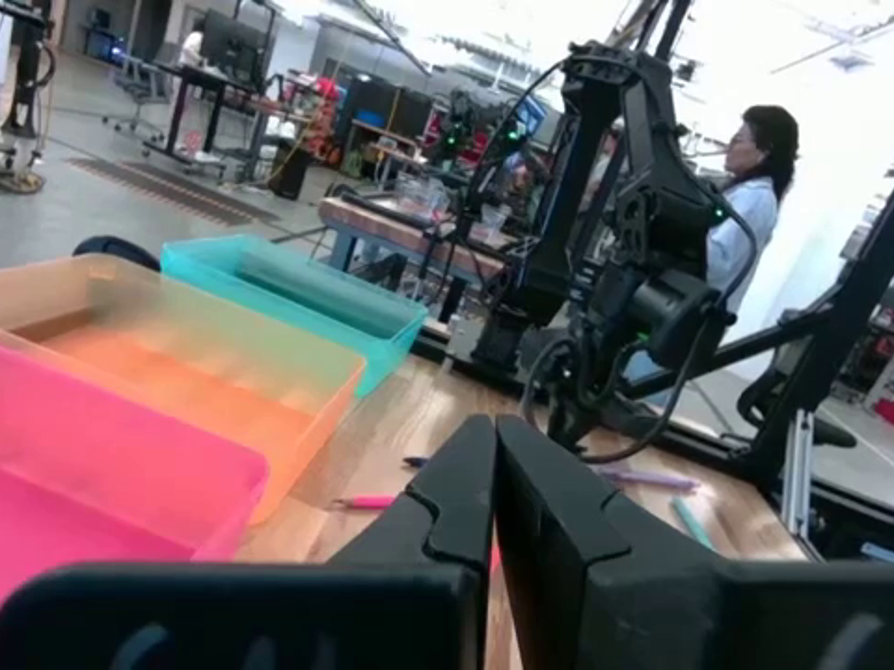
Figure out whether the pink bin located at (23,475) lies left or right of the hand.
Left.
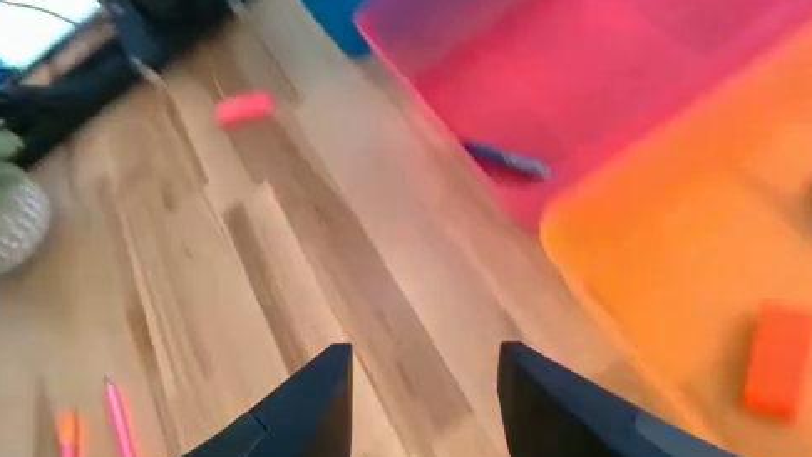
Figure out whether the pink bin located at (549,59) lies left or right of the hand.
Right.
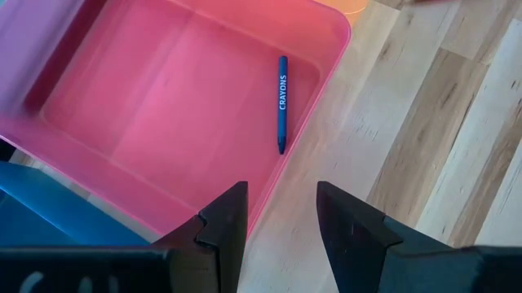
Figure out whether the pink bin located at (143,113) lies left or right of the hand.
Left.
